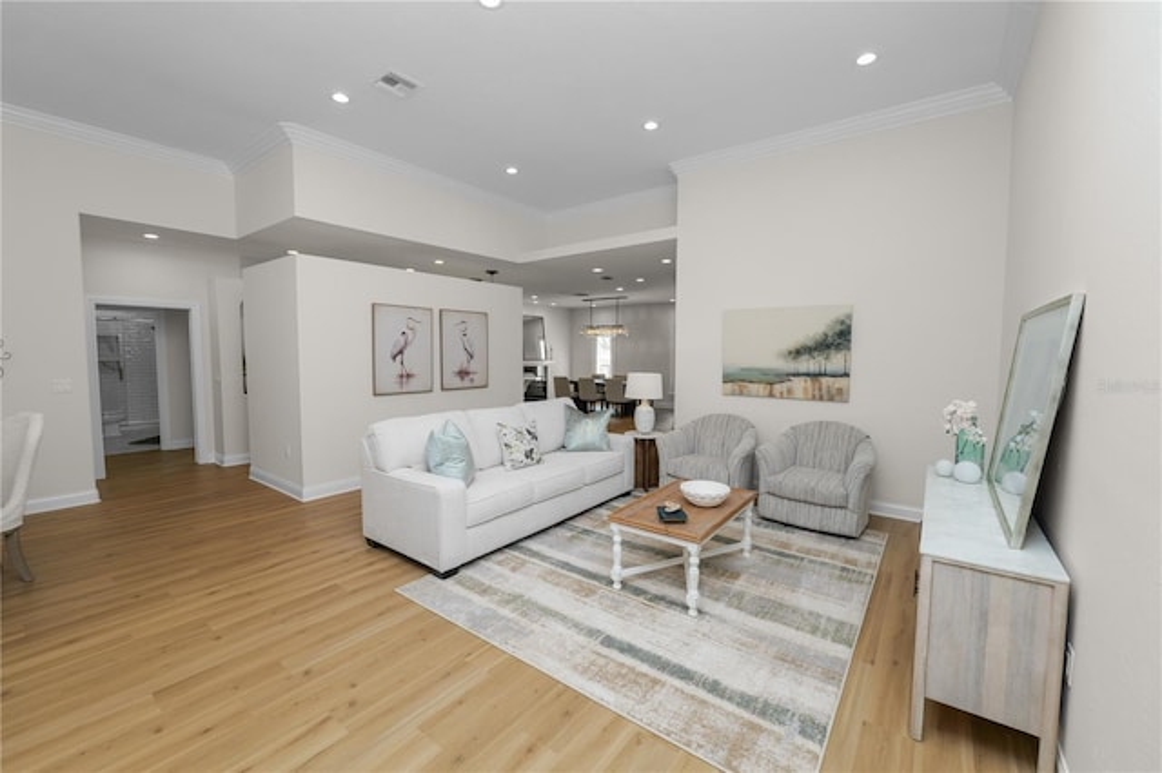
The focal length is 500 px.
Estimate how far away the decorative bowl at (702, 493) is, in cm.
311.1
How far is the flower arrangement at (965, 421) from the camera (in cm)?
290.8
